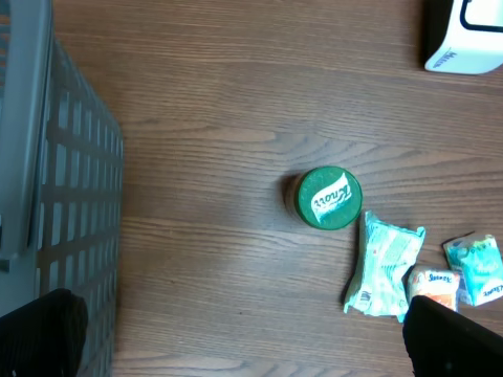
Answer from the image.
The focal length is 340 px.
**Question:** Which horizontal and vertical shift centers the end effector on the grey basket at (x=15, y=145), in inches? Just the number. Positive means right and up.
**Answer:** -3.9, 1.0

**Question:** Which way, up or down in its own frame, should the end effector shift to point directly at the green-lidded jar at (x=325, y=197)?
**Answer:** down

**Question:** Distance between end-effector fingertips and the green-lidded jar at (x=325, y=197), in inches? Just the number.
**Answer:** 10.1

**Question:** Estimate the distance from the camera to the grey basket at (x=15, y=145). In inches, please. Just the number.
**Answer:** 5.9

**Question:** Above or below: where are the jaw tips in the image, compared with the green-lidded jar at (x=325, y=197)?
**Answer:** below

